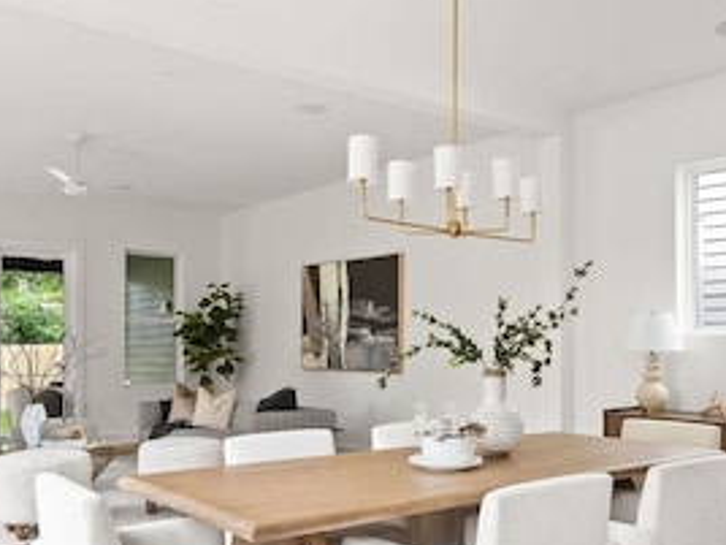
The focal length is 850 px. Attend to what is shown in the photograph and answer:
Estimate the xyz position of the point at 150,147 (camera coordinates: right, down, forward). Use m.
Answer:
(-1.64, -0.95, 6.74)

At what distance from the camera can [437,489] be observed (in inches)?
93.4

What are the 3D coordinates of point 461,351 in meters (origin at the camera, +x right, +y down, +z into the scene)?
(0.38, 0.30, 3.23)

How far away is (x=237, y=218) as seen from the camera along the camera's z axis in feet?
31.7

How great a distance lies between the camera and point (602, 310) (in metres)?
5.47

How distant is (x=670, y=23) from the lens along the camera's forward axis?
4.30 m

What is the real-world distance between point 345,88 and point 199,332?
195 inches

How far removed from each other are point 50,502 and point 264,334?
690cm

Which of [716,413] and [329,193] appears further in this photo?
[329,193]

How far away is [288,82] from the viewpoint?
4799 millimetres

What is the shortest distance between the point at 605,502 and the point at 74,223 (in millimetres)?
7591

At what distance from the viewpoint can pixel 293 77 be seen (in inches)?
182

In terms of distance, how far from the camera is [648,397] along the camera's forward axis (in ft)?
15.7

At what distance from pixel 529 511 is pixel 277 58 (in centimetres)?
312

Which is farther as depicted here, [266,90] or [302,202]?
[302,202]

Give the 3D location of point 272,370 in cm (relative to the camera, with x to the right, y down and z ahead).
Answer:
(-95, 104, 892)

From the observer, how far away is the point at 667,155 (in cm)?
522

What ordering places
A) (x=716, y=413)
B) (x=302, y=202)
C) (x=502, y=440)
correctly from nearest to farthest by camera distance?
(x=502, y=440) → (x=716, y=413) → (x=302, y=202)

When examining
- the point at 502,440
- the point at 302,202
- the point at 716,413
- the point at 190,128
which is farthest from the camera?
the point at 302,202

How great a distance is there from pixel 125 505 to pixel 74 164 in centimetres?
315

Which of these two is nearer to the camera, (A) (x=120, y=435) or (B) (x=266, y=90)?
(B) (x=266, y=90)

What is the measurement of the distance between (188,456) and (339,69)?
2.31 meters

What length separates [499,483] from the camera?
2461 millimetres
